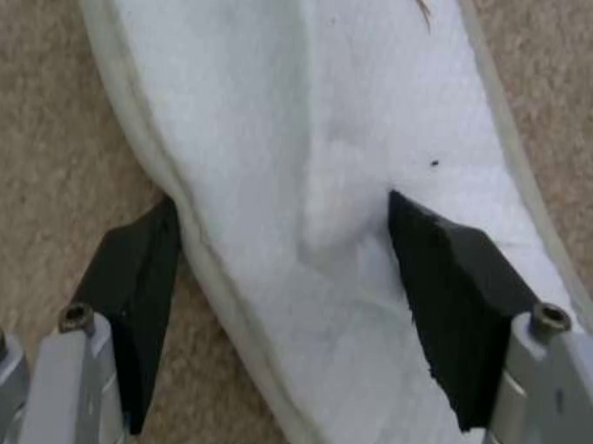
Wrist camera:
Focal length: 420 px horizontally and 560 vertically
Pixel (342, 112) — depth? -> Roughly 130 millimeters
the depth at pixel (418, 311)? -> Roughly 115 millimeters
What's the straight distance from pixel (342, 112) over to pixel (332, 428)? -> Roughly 71 millimeters
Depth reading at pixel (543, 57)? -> Roughly 166 millimeters
